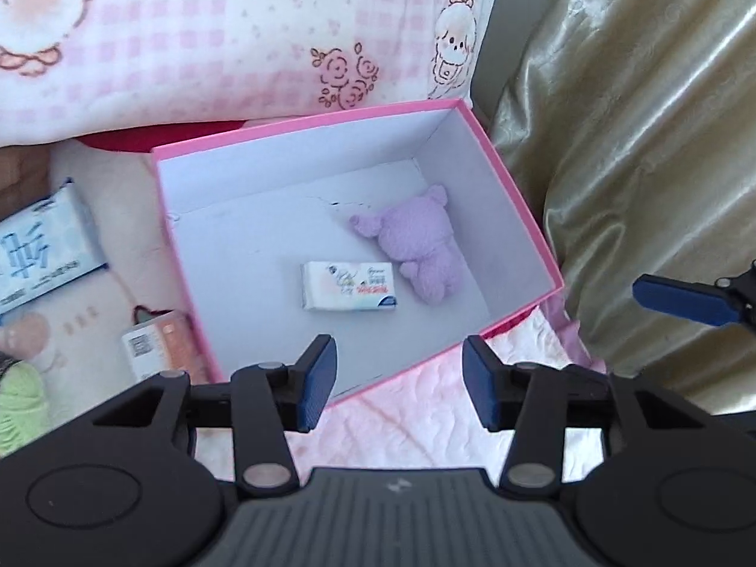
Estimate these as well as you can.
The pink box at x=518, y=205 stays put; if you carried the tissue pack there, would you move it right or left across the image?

right

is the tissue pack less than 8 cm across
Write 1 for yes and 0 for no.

1

